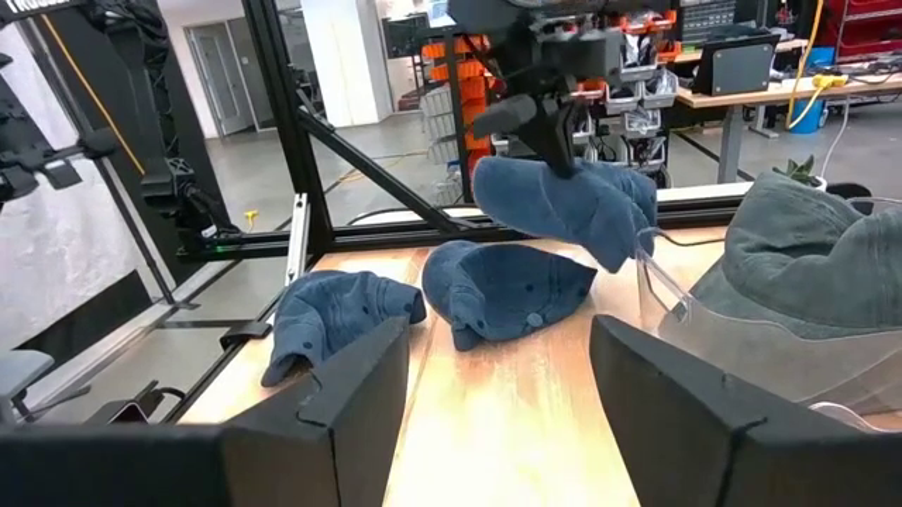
Where would the cloth at (806,273) land, bottom or top, once the image is given a quarter-turn clockwise?
[A] top
[B] bottom

B

Placing a thin print of this photo face up on a lightbox and looking down, which side would the cloth at (806,273) appear on: left or right?
[A] right
[B] left

A

